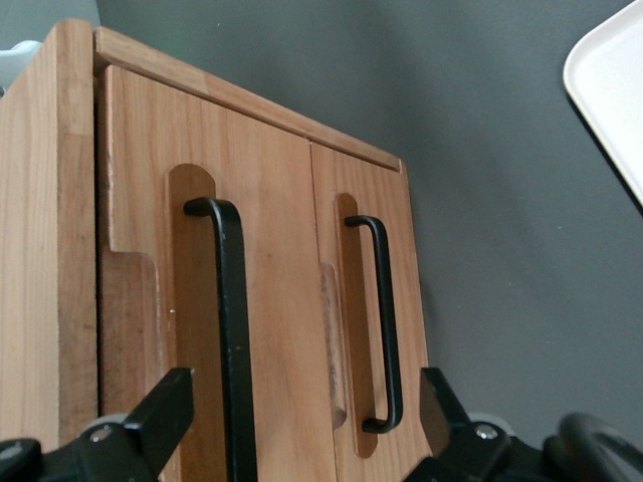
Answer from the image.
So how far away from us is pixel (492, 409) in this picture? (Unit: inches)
Maybe 14 inches.
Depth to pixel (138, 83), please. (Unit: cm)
17 centimetres from the camera.
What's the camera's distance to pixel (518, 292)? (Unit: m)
0.35 metres or so.
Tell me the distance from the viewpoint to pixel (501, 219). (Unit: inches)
Around 14 inches.
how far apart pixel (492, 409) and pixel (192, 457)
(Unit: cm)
About 30 centimetres.
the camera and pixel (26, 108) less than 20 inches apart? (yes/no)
Yes
